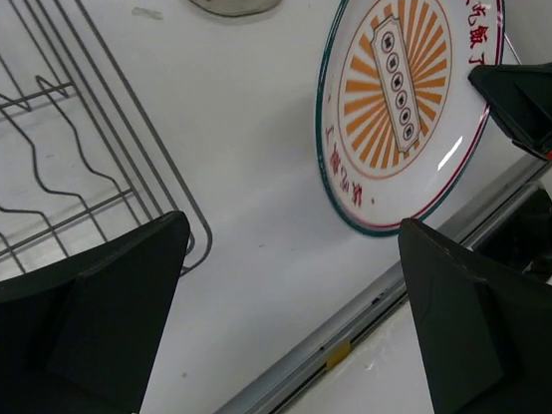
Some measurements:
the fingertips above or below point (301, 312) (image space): above
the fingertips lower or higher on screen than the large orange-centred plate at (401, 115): lower
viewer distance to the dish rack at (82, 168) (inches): 14.1
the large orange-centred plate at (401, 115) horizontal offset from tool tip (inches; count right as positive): +2.8
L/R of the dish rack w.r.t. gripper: left
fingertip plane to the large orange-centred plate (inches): 5.0
